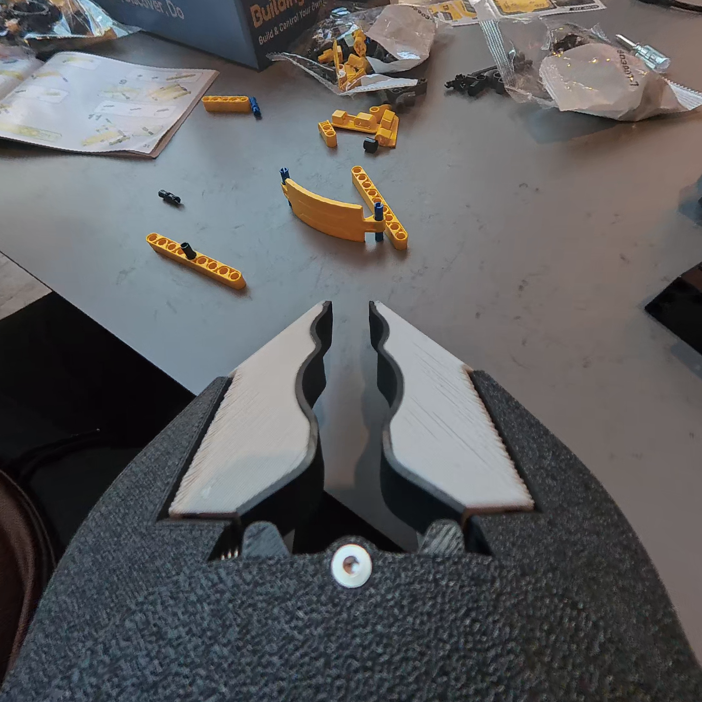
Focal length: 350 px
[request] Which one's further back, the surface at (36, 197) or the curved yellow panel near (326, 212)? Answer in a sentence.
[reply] Of the two, the surface at (36, 197) and the curved yellow panel near (326, 212), the farther is the surface at (36, 197).
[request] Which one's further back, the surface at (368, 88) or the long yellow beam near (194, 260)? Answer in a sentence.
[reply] Of the two, the surface at (368, 88) and the long yellow beam near (194, 260), the farther is the surface at (368, 88).
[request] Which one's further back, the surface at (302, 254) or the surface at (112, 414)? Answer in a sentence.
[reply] Of the two, the surface at (302, 254) and the surface at (112, 414), the farther is the surface at (112, 414).
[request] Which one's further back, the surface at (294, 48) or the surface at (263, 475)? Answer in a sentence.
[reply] Of the two, the surface at (294, 48) and the surface at (263, 475), the farther is the surface at (294, 48).
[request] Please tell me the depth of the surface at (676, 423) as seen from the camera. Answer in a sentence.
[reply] The depth of the surface at (676, 423) is 142 millimeters.
